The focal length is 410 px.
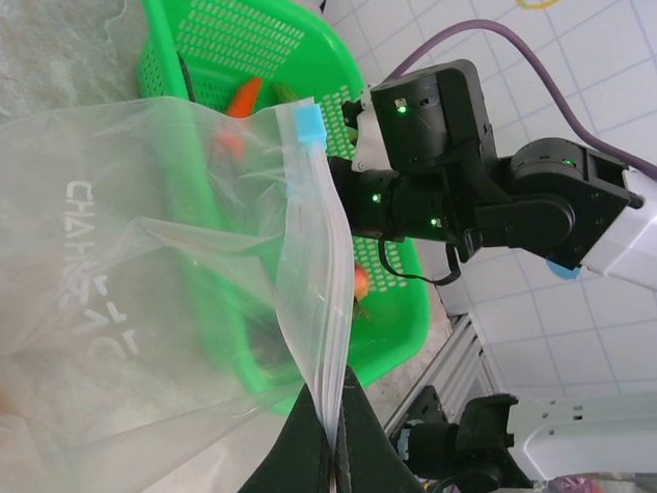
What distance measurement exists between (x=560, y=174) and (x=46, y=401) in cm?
34.5

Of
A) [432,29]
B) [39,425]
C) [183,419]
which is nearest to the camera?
[39,425]

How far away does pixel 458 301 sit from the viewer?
0.757 metres

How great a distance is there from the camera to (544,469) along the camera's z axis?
0.379 m

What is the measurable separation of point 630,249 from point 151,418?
340mm

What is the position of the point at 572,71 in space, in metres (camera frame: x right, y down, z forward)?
(0.342, -0.246, 0.567)

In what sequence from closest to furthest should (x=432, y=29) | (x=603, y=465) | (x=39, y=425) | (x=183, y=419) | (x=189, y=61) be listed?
1. (x=39, y=425)
2. (x=183, y=419)
3. (x=603, y=465)
4. (x=189, y=61)
5. (x=432, y=29)

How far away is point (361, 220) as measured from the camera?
0.344 metres

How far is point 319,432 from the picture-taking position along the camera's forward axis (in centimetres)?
6.5

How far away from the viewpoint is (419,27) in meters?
0.659

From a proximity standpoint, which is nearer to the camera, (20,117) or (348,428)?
(348,428)

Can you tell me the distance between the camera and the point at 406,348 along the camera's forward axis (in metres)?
0.395

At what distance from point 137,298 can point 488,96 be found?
1.899ft

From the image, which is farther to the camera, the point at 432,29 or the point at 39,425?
the point at 432,29

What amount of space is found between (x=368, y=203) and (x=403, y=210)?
3.6cm

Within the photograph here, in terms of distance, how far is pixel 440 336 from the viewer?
2.158ft

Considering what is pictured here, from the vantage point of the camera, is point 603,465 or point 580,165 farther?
point 603,465

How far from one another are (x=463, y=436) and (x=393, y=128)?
1.100 feet

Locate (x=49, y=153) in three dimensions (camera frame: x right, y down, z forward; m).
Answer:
(-0.205, -0.068, 0.294)

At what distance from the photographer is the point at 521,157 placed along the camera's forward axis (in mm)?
275

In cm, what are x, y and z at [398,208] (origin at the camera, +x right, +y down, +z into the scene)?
(5.3, -2.9, 31.1)

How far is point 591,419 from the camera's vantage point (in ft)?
1.166

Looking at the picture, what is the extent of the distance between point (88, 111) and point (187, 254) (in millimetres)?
141
